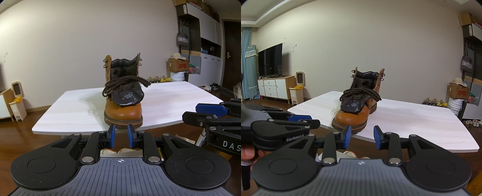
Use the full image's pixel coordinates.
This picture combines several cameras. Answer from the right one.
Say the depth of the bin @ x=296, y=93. 1.95 m.
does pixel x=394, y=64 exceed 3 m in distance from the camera No.
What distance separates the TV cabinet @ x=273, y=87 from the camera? 1.95 m.
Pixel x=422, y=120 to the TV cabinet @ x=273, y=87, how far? 2.77 m.
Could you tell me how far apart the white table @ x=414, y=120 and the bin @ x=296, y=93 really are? 2.19 m.
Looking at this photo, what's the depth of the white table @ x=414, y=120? 0.34 m.
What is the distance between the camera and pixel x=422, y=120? 0.34 m.
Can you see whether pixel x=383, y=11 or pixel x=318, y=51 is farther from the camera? Pixel x=318, y=51.
